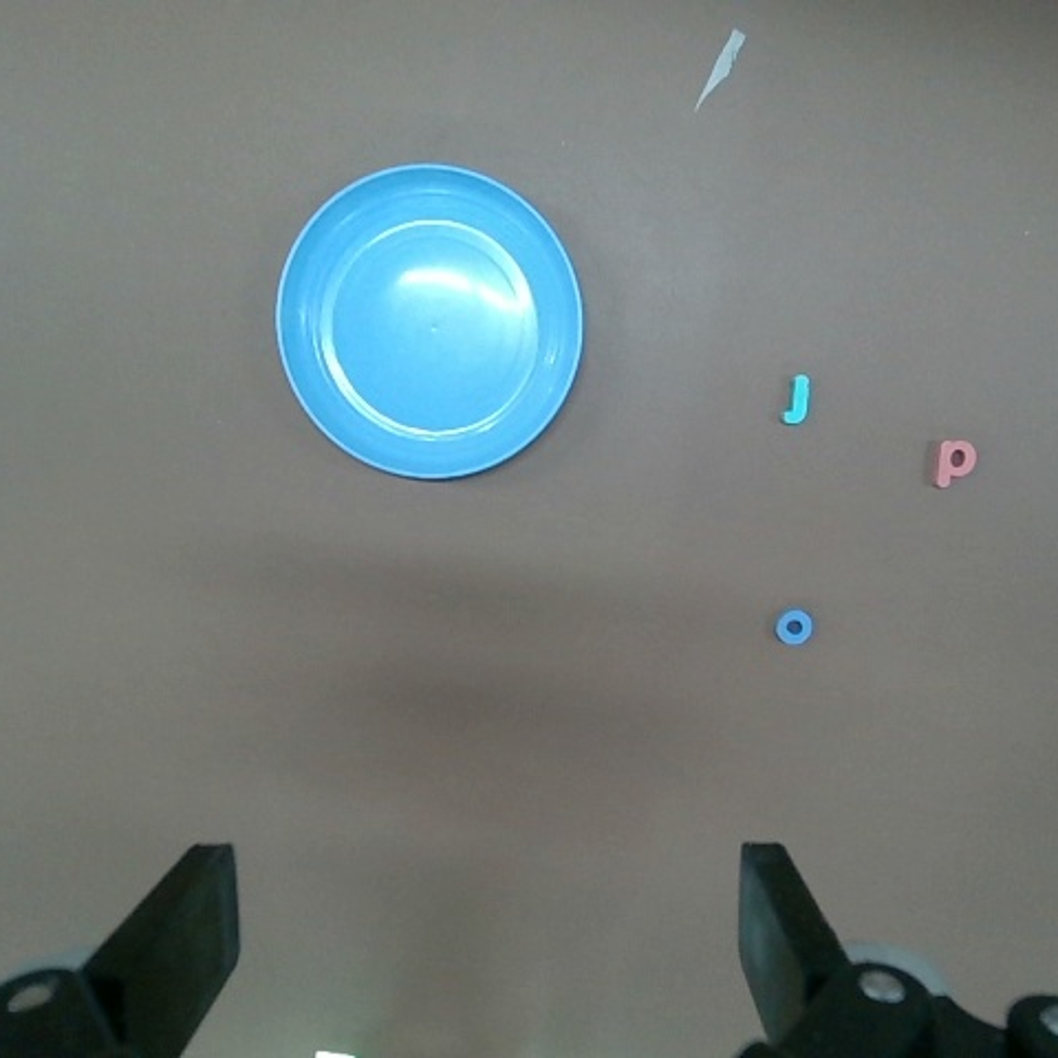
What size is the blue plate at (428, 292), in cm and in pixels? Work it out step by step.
Physical span: about 19.8 cm
Edges: (429, 166), (429, 477)
Apparent span = 477 - 166 = 311 px
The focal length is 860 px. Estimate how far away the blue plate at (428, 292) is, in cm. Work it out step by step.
Depth = focal length * physical span / apparent span = 860 * 19.8 / 311 = 54.8 cm
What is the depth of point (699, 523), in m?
0.596
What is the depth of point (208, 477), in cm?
59.2
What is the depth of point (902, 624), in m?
0.607
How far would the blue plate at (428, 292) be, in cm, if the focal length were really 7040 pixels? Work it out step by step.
Depth = focal length * physical span / apparent span = 7040 * 19.8 / 311 = 448.2 cm
